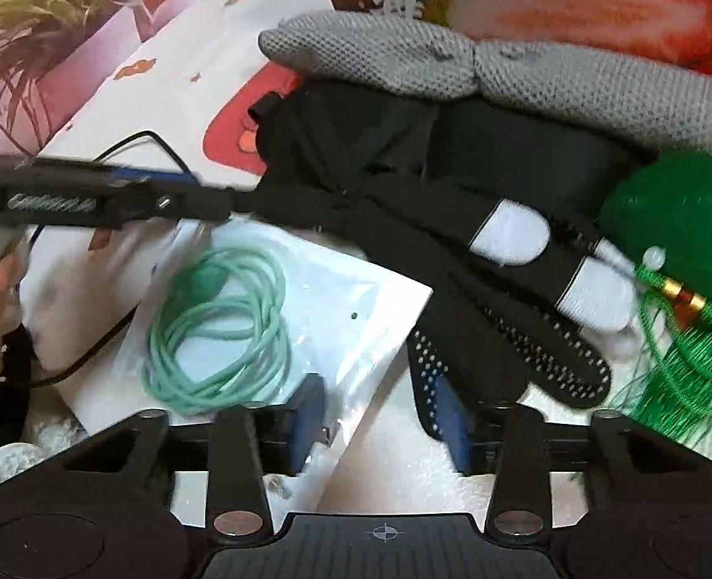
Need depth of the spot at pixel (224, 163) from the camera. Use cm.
around 29.2 centimeters

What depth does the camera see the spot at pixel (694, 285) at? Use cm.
around 13.5 centimeters

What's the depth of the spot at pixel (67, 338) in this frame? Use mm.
around 267 millimeters

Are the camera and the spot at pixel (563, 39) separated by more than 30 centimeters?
nope

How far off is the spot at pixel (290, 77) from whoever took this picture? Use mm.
around 320 millimeters

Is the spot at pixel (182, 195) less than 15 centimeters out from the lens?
nope

